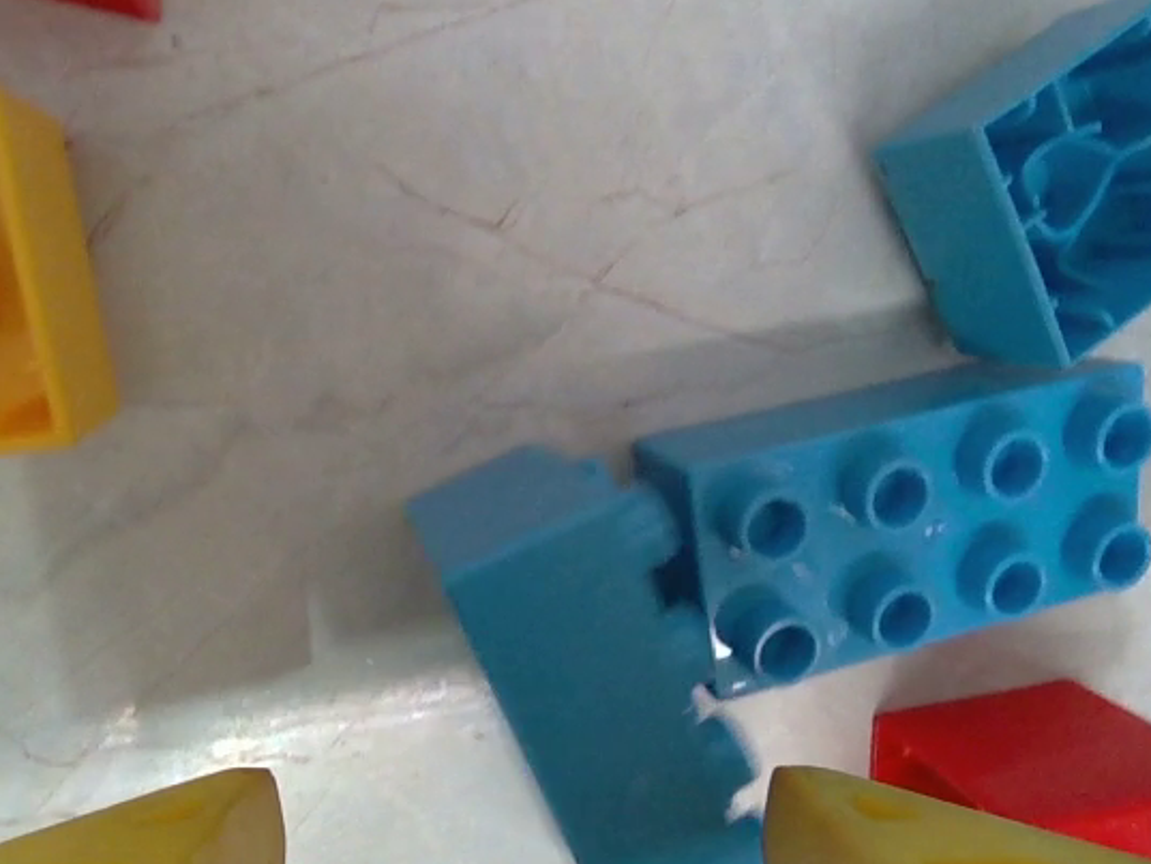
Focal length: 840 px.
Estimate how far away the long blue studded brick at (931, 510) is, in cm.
10.6
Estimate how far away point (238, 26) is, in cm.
9.3
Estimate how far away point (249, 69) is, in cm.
9.4
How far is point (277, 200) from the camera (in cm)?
9.8
